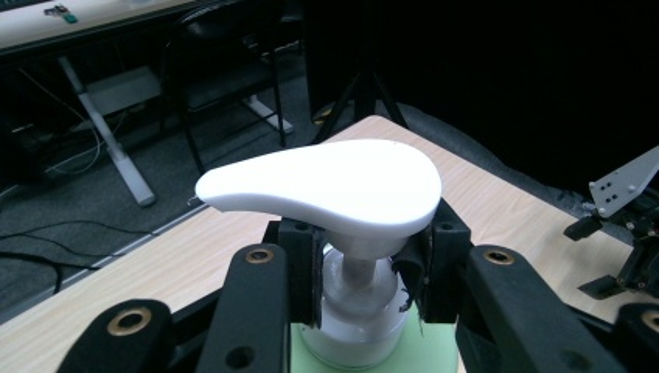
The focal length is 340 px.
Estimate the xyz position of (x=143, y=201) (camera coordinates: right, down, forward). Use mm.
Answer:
(-792, 62, 1432)

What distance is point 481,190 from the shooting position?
0.577 meters

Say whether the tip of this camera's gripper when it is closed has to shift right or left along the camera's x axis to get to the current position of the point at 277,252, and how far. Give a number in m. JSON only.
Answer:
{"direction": "left", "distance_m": 0.021}

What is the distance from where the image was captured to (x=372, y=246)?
85 millimetres

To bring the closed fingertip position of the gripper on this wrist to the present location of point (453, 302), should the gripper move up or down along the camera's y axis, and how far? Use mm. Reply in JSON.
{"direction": "down", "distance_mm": 22}

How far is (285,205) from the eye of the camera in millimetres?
84

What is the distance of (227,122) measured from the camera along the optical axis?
1.912 meters

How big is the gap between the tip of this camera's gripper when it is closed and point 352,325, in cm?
4.1

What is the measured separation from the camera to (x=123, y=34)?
920 millimetres

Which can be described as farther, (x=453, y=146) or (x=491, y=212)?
(x=453, y=146)

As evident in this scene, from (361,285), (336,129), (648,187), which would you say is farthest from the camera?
(336,129)

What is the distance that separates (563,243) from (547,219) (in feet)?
0.147

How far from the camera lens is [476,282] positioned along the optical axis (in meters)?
0.069

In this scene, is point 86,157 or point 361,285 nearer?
point 361,285

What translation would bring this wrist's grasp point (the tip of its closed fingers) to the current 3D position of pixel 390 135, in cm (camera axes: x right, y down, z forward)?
(11.6, -11.2, 58.1)

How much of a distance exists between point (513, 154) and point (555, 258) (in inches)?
45.98

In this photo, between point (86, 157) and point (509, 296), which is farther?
point (86, 157)

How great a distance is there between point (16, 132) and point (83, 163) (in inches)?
18.24

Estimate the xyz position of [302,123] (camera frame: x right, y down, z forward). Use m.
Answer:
(-0.153, -0.354, 1.892)

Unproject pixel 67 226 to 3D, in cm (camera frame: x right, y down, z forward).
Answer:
(-109.1, 16.4, 139.2)

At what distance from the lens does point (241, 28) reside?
3.959 feet

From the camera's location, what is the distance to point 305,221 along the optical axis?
0.279ft

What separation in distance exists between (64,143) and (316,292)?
2.242 meters

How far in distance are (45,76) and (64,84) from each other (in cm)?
7.3

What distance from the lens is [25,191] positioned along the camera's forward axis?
5.056ft

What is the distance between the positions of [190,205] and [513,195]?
1.275m

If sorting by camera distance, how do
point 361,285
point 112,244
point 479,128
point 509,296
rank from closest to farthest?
point 509,296 → point 361,285 → point 112,244 → point 479,128
